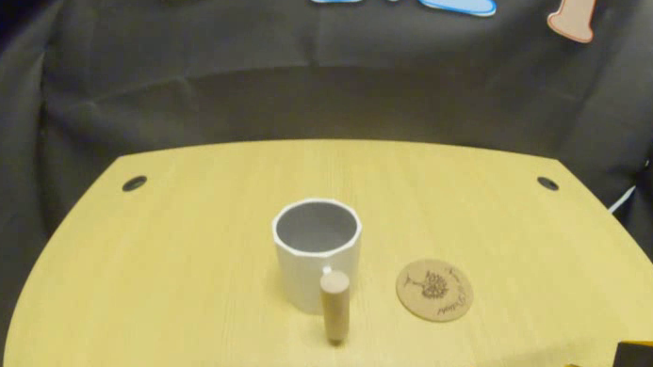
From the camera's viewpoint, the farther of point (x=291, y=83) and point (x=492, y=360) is point (x=291, y=83).
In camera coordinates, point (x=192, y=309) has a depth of 28 cm.
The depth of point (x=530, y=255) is 35 cm.
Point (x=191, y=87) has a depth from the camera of 64 cm.
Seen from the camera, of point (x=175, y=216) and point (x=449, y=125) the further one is point (x=449, y=125).
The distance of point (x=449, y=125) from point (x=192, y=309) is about 66 cm.
